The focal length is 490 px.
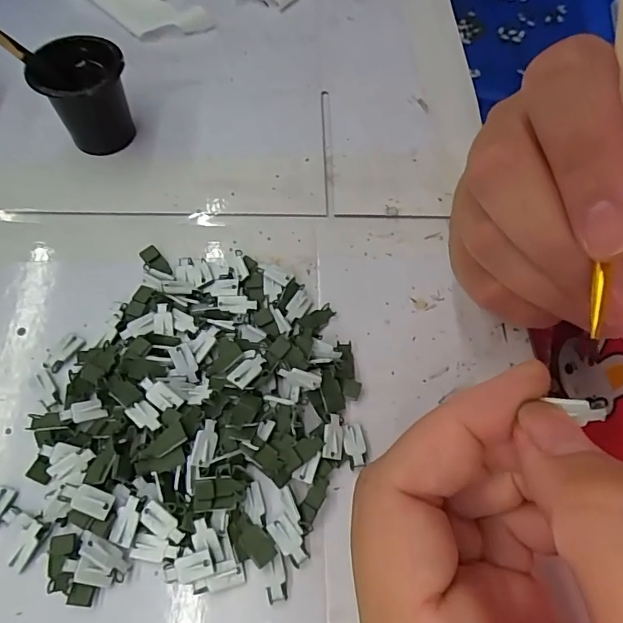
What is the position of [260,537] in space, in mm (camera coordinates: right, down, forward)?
(-15, 66, 144)

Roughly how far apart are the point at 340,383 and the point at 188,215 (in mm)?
97

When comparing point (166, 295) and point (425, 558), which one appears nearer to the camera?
point (425, 558)

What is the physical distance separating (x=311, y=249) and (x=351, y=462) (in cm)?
8.6

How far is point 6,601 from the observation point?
138 millimetres

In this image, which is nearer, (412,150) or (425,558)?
(425,558)

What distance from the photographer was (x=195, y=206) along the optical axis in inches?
8.21

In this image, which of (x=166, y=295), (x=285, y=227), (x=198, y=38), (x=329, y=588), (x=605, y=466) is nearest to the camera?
(x=605, y=466)

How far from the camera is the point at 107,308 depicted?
0.600ft

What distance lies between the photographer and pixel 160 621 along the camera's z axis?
5.40 inches

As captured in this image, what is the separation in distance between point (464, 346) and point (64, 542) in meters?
0.144

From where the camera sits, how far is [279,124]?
0.781 ft

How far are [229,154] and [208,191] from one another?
0.074 feet

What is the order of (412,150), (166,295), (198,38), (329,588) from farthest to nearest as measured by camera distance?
(198,38), (412,150), (166,295), (329,588)

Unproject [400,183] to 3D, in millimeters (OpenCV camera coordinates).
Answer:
(39, -56, 218)

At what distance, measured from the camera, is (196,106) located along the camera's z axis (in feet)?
0.781

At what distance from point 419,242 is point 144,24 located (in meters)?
0.193

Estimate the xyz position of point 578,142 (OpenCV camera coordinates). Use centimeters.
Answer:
(5.9, -3.7, 10.8)

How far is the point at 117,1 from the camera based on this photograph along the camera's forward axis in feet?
0.901

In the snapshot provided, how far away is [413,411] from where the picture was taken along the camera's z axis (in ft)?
0.557

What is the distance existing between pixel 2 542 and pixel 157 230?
119 millimetres

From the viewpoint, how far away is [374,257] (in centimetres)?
20.1

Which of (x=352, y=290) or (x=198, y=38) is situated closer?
(x=352, y=290)
